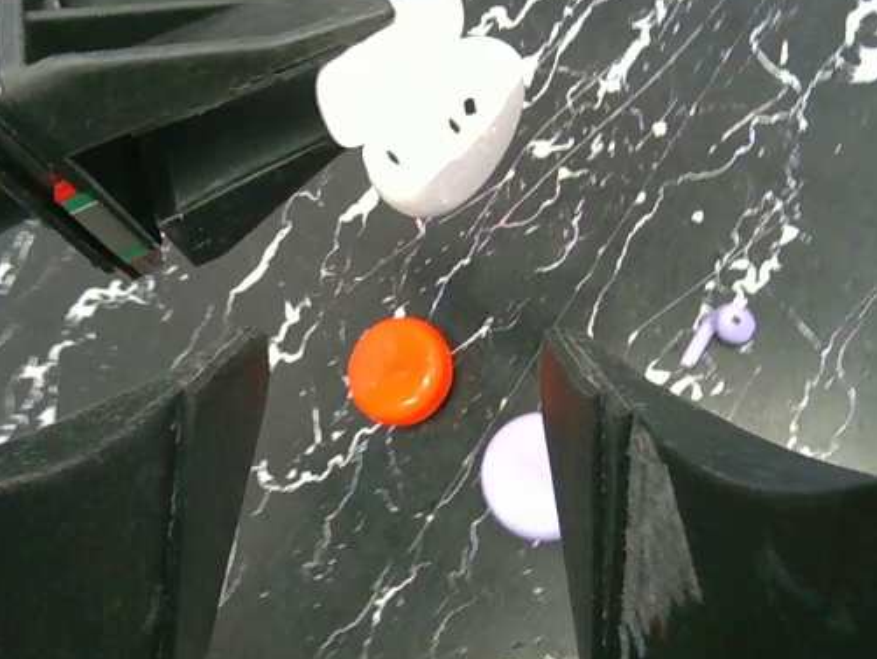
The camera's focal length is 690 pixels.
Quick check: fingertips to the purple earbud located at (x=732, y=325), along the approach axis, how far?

69 millimetres

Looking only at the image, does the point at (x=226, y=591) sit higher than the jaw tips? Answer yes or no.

no

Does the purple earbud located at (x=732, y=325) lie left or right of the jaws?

right

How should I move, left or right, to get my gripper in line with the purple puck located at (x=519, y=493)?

right

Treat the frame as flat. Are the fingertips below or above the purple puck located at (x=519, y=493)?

above

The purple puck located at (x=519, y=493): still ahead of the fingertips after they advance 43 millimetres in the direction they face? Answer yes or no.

no

